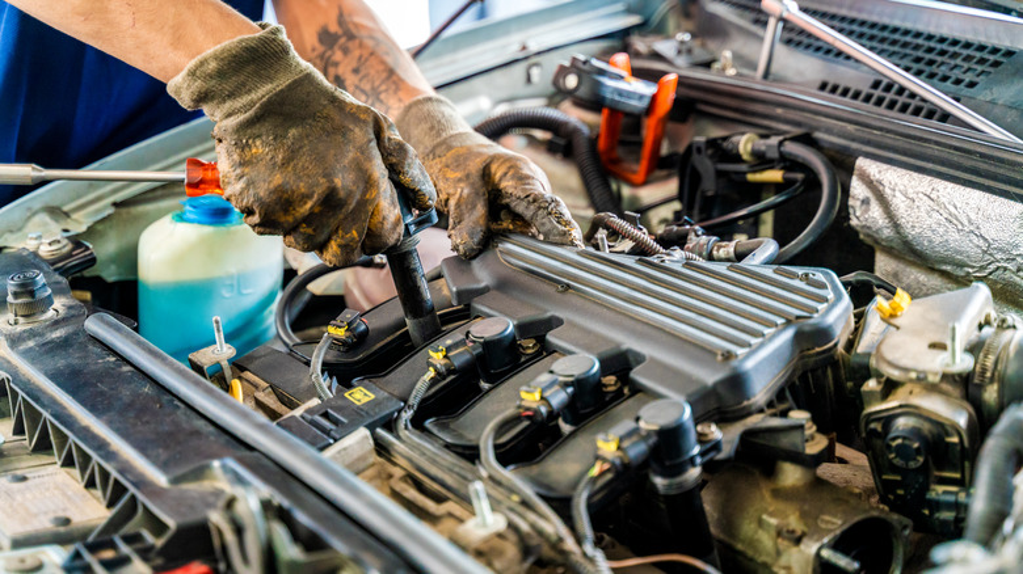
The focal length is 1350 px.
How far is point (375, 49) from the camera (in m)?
1.574
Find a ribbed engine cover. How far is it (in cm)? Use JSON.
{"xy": [664, 316], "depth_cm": 109.3}
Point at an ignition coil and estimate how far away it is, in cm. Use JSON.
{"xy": [668, 468], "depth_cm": 97.0}
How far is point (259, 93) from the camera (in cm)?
114.6
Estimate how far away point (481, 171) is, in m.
1.340
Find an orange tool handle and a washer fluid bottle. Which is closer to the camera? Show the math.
Orange tool handle: pixel (649, 134), depth ≈ 167.3 cm
Washer fluid bottle: pixel (207, 279), depth ≈ 143.6 cm
Comparison: 143.6 < 167.3
Closer: washer fluid bottle
